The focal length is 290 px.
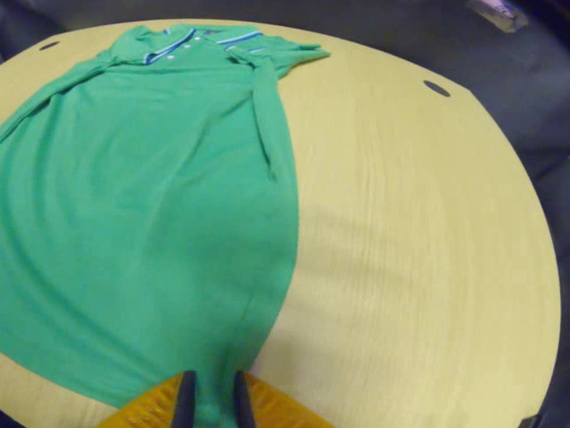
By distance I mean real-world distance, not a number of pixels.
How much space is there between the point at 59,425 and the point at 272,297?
0.502 ft

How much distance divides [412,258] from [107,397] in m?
0.212

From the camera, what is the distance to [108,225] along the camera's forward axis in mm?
154

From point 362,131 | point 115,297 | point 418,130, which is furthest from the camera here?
point 418,130

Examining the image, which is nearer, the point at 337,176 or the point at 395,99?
the point at 337,176

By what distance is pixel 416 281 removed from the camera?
0.175m

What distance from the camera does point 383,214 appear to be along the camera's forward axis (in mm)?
203

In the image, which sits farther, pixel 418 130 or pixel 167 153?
pixel 418 130

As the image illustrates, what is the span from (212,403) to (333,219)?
144 mm

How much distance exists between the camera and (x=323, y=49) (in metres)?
0.392

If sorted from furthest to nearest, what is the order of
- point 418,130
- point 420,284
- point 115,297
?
point 418,130 → point 420,284 → point 115,297

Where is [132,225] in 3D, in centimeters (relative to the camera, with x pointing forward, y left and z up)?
(15.7, 9.2, -0.6)

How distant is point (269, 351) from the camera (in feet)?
0.432

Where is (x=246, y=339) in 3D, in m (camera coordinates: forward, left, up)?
(0.132, 0.017, -0.072)

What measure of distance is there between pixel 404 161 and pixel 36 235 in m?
0.307

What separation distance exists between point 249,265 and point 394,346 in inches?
4.11

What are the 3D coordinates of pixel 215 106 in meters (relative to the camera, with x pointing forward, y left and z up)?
(0.240, 0.056, 0.113)

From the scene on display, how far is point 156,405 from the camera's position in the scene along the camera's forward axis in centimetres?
8.2

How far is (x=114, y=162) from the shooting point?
18.4 cm

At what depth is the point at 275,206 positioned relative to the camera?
18.1cm

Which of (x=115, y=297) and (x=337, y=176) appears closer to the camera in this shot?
(x=115, y=297)

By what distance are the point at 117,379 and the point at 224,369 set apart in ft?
0.189

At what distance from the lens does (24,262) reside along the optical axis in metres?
0.124
